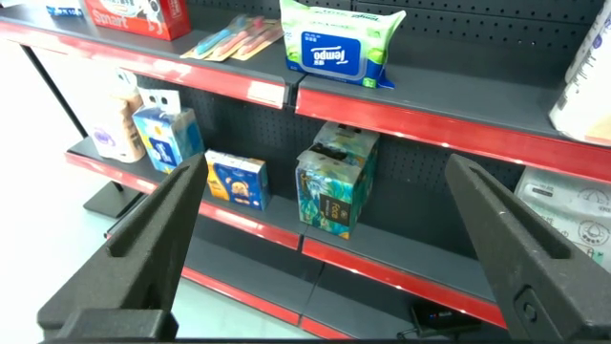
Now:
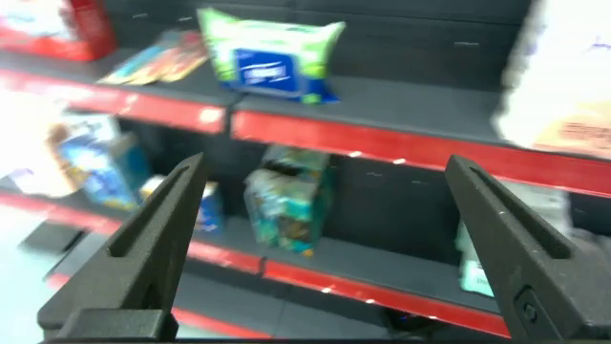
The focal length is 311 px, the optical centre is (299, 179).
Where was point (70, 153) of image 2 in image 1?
[140, 123]
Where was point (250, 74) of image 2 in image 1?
[316, 55]
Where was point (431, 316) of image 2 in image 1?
[458, 309]
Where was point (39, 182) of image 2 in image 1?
[112, 147]
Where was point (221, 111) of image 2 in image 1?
[284, 89]
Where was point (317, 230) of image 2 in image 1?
[355, 215]
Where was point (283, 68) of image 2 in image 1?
[342, 53]
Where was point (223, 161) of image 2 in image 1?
[271, 143]
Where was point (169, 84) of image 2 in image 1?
[238, 63]
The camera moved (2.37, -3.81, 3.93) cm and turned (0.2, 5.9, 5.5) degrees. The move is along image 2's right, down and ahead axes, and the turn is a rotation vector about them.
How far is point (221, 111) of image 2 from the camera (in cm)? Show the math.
Match in image 1: (284, 89)
Lens distortion: small
With the camera's turn undone = (284, 89) rotated by (-0.2, -5.9, -5.5) degrees = (243, 93)
Shift in x = 243 - 221 = 22 px
Pixels from centre = 243 - 299 = -56 px
Depth = (focal length × move right - pixels from centre × move ahead) / shift = (311 × 2.37 - (-56) × 3.93) / 22 = (737.07 - (-220.08)) / 22 = 957.15 / 22 = 43.5 cm
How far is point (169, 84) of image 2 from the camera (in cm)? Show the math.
Match in image 1: (238, 63)
Lens distortion: small
With the camera's turn undone = (238, 63) rotated by (-0.2, -5.9, -5.5) degrees = (193, 69)
Shift in x = 193 - 169 = 24 px
Pixels from centre = 193 - 299 = -106 px
Depth = (focal length × move right - pixels from centre × move ahead) / shift = (311 × 2.37 - (-106) × 3.93) / 24 = (737.07 - (-416.58)) / 24 = 1153.65 / 24 = 48.1 cm
